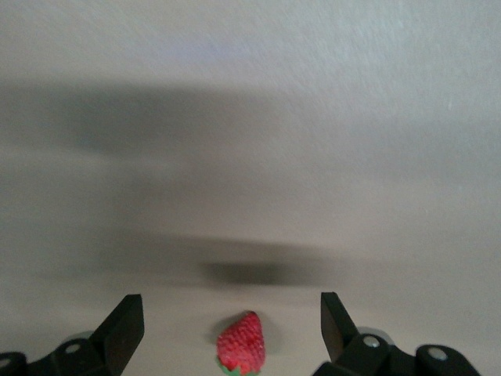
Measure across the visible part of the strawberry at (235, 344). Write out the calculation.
Real span: about 3.0 cm
Edges: (217, 347), (263, 342)
Apparent span = sqrt((263 - 217)^2 + (347 - 342)^2) = 46 px
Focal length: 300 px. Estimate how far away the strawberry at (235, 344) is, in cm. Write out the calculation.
Distance from the camera = focal length * real span / apparent span = 300 * 3.0 / 46 = 19.6 cm
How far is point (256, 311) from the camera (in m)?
0.202
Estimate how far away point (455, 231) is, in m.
0.178
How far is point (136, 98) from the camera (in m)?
0.156
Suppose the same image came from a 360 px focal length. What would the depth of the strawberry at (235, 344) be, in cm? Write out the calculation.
Distance from the camera = focal length * real span / apparent span = 360 * 3.0 / 46 = 23.5 cm
